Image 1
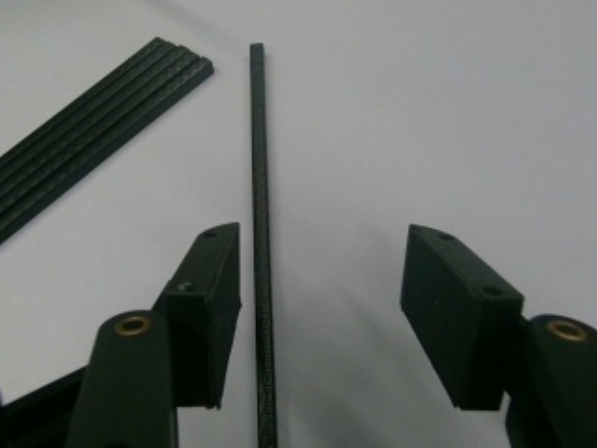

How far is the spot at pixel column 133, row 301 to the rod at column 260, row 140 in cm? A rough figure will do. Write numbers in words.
Seven centimetres.
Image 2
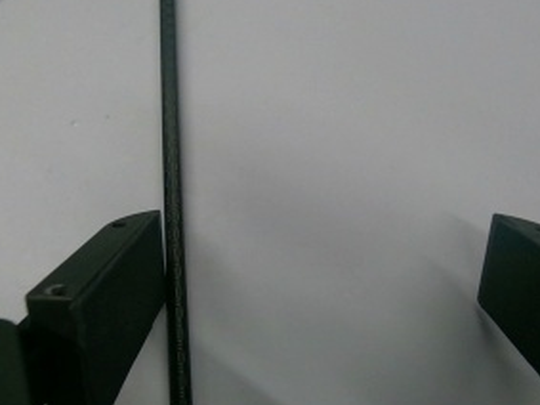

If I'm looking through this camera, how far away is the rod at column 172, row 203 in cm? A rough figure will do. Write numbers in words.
Twelve centimetres.
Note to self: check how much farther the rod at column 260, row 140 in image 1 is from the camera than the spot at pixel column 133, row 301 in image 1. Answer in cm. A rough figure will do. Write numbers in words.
Three centimetres.
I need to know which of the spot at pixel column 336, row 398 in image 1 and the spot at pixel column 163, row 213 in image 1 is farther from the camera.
The spot at pixel column 163, row 213 in image 1.
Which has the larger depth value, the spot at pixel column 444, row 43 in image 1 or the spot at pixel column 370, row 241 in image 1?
The spot at pixel column 444, row 43 in image 1.
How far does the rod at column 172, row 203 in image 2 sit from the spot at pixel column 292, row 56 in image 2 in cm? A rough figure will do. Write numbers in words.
Seven centimetres.
